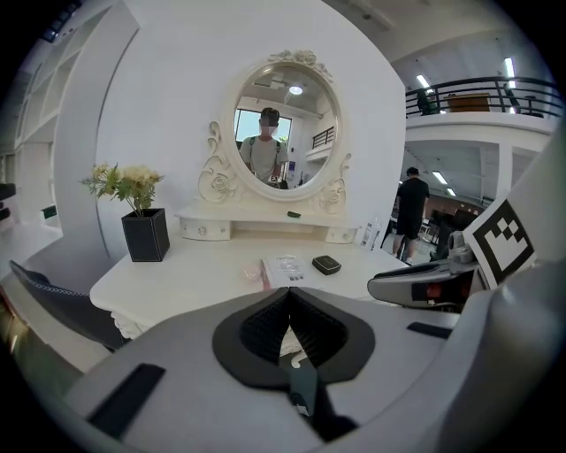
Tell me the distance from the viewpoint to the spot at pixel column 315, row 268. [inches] It's 14.4 inches away.
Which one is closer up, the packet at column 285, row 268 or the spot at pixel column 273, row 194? The packet at column 285, row 268, I think.
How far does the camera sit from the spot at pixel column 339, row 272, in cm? Roughly 36.0 centimeters.
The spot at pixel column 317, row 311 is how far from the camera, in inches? 2.8 inches from the camera.
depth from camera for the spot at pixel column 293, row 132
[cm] It's roughly 51.4 centimeters from the lens.
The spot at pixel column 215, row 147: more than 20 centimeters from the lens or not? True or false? True
